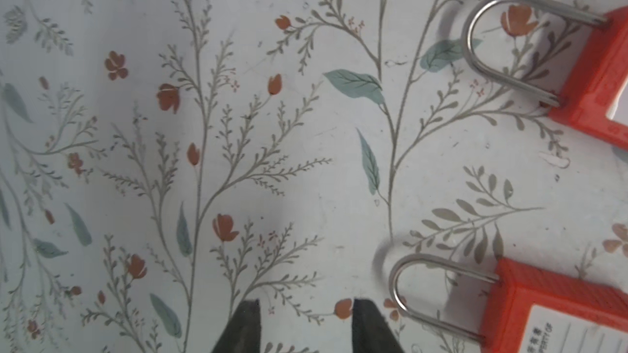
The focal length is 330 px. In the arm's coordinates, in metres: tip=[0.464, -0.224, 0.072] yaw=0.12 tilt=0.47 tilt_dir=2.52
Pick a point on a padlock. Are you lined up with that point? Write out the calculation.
Padlock: at (566, 338)
Where the gripper would land: (353, 220)
Offset right in the image ≈ 0.082 m
Offset up in the image ≈ -0.023 m
Image right, in the arm's axes = (cos(yaw), sin(yaw)) = (cos(0.12), sin(0.12)) = (0.993, 0.120)
Image up, in the arm's axes = (-sin(yaw), cos(yaw)) = (-0.120, 0.993)
Move = offset right * image right + offset up * image up = 0.082 * (0.993, 0.120) + (-0.023) * (-0.120, 0.993) = (0.084, -0.013) m
Goal = tip + move = (0.464, -0.224) + (0.084, -0.013) = (0.548, -0.237) m
Length of the move = sqrt(0.084^2 + (-0.013)^2) = 0.085 m
Lined up (within 0.02 m)? 0.085 >= 0.02, so no
